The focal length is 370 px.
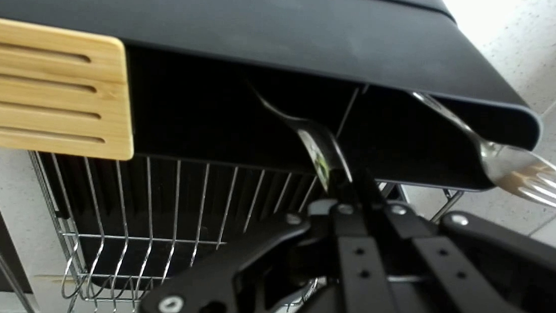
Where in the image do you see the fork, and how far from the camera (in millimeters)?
[515,168], 192 millimeters

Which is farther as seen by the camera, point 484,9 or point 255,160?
point 484,9

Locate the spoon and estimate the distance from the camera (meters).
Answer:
(315, 143), 0.173 meters

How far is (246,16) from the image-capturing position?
16.6 cm

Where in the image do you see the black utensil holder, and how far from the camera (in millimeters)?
[279,27], 165 millimeters

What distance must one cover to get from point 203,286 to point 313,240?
4.3cm

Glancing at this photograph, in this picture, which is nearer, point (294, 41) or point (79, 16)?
point (79, 16)

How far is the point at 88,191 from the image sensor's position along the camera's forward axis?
1.145 feet

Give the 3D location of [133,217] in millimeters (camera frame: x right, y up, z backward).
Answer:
(-149, -63, -382)

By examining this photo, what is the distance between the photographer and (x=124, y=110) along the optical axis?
0.497ft

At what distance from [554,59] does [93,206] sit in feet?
1.61

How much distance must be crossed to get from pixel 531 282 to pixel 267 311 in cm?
7.4

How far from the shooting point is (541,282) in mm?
98

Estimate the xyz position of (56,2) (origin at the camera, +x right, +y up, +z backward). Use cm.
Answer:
(-8.3, 5.8, -13.9)

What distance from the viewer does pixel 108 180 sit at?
0.34 metres

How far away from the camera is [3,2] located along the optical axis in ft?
0.43

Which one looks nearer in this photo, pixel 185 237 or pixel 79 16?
pixel 79 16

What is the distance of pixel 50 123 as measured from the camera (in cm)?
15.4

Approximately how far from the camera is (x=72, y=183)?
1.122 feet
